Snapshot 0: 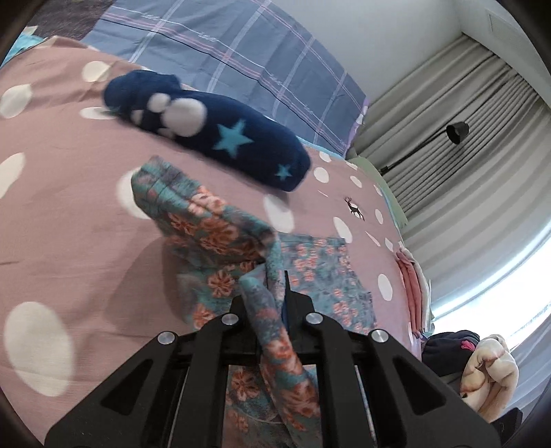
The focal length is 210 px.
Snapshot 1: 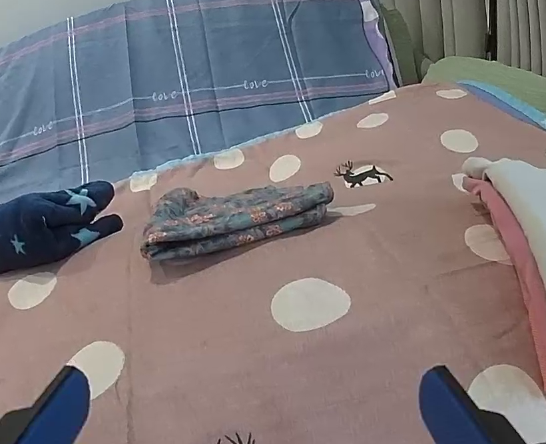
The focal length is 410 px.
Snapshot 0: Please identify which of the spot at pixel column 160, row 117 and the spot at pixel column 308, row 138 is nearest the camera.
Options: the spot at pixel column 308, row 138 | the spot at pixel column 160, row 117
the spot at pixel column 160, row 117
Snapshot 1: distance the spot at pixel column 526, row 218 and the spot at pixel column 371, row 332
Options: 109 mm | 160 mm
160 mm
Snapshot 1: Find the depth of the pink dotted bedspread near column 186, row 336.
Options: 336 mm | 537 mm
336 mm
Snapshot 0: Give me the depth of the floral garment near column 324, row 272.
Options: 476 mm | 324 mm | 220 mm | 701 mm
324 mm
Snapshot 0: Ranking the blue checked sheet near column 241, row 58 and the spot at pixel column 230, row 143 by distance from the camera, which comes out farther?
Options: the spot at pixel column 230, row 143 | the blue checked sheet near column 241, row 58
the blue checked sheet near column 241, row 58
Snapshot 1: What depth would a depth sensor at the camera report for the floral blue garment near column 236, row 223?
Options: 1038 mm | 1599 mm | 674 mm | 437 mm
437 mm
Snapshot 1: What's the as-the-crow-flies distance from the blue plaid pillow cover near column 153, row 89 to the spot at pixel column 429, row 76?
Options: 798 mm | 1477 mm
798 mm
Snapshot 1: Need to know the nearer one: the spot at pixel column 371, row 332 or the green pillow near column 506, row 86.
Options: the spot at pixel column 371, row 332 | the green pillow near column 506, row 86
the spot at pixel column 371, row 332
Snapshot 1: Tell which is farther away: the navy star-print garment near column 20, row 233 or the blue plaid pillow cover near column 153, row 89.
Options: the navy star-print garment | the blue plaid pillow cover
the blue plaid pillow cover
